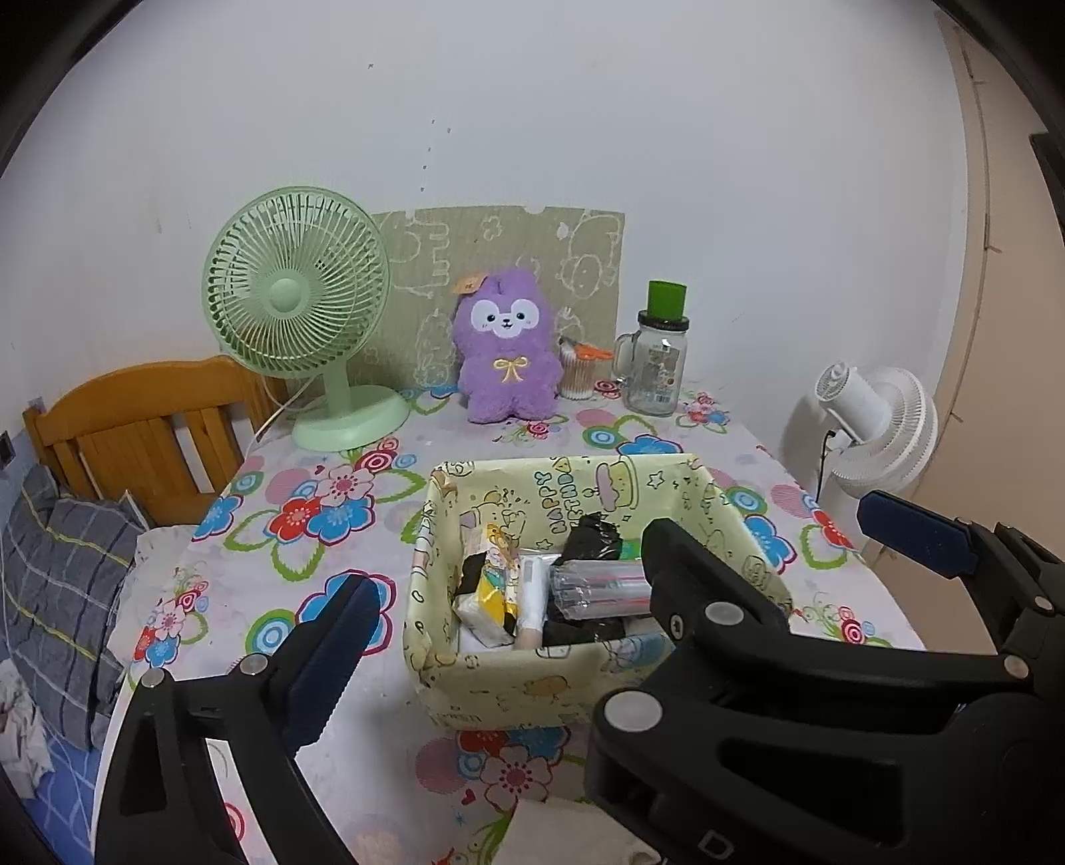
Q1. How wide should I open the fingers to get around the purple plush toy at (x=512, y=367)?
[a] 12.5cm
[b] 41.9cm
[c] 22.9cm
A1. a

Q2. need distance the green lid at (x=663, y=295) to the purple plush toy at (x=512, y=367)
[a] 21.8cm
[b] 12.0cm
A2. a

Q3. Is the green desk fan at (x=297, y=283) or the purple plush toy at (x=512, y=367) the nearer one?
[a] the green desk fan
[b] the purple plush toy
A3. a

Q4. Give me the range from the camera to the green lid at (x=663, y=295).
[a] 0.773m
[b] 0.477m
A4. b

